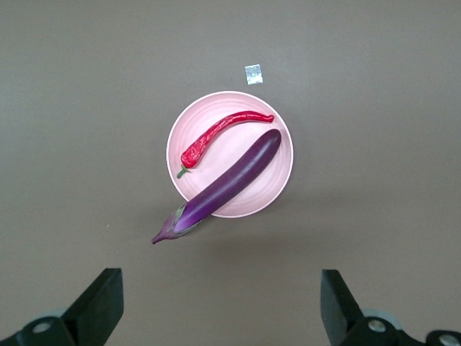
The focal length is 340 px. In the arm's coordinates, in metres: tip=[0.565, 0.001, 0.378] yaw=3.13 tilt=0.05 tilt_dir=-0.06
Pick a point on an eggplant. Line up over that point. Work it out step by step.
Eggplant: at (256, 159)
Where the gripper would land: (248, 172)
Gap right in the image: about 0.011 m
Gap up in the image: about 0.019 m
Image right, in the arm's axes = (cos(yaw), sin(yaw)) = (cos(3.13), sin(3.13)) = (-1.000, 0.012)
Image up, in the arm's axes = (-sin(yaw), cos(yaw)) = (-0.012, -1.000)
Move = gap right * image right + gap up * image up = 0.011 * (-1.000, 0.012) + 0.019 * (-0.012, -1.000) = (-0.011, -0.019) m
Target = tip + move = (0.565, 0.001) + (-0.011, -0.019) = (0.554, -0.018) m
Length of the move = sqrt((-0.011)^2 + (-0.019)^2) = 0.022 m
Already lined up (within 0.02 m)? 0.022 >= 0.02, so no
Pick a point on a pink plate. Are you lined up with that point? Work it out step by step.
Pink plate: at (210, 108)
Where the gripper would land: (248, 172)
Gap right in the image: about -0.060 m
Gap up in the image: about 0.095 m
Image right, in the arm's axes = (cos(yaw), sin(yaw)) = (cos(3.13), sin(3.13)) = (-1.000, 0.012)
Image up, in the arm's axes = (-sin(yaw), cos(yaw)) = (-0.012, -1.000)
Move = gap right * image right + gap up * image up = -0.060 * (-1.000, 0.012) + 0.095 * (-0.012, -1.000) = (0.059, -0.096) m
Target = tip + move = (0.565, 0.001) + (0.059, -0.096) = (0.624, -0.095) m
Length of the move = sqrt(0.059^2 + (-0.096)^2) = 0.113 m
Lined up (within 0.02 m)? 0.113 >= 0.02, so no
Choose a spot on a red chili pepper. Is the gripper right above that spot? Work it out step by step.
Red chili pepper: at (194, 152)
Where the gripper would land: (248, 172)
Gap right in the image: about -0.084 m
Gap up in the image: about 0.029 m
Image right, in the arm's axes = (cos(yaw), sin(yaw)) = (cos(3.13), sin(3.13)) = (-1.000, 0.012)
Image up, in the arm's axes = (-sin(yaw), cos(yaw)) = (-0.012, -1.000)
Move = gap right * image right + gap up * image up = -0.084 * (-1.000, 0.012) + 0.029 * (-0.012, -1.000) = (0.084, -0.030) m
Target = tip + move = (0.565, 0.001) + (0.084, -0.030) = (0.649, -0.029) m
Length of the move = sqrt(0.084^2 + (-0.030)^2) = 0.089 m
Lined up (within 0.02 m)? 0.089 >= 0.02, so no
